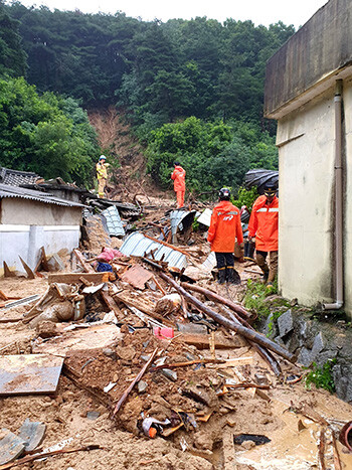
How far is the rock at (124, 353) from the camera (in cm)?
384.3
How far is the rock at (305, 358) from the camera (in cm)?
419.9
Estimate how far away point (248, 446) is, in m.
2.938
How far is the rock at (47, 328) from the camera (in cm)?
478.5
